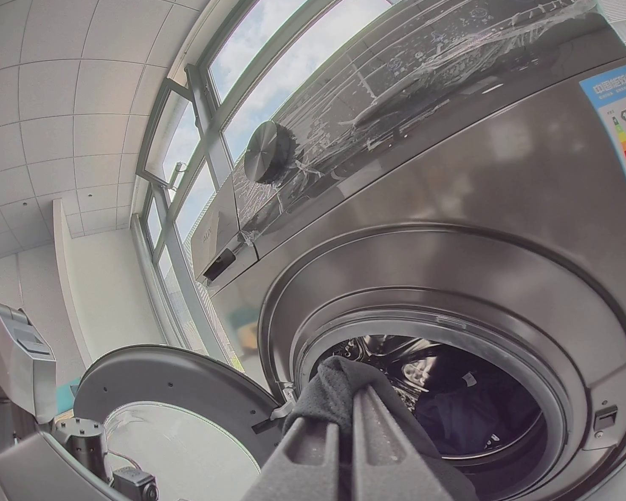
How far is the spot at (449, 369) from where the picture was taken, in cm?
40.4cm
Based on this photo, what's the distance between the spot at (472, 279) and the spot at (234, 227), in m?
0.245m
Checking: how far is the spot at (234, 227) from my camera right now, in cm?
25.8cm
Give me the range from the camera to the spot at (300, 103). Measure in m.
0.178m
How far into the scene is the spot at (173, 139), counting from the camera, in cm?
219.2cm
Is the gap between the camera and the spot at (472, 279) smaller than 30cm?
yep
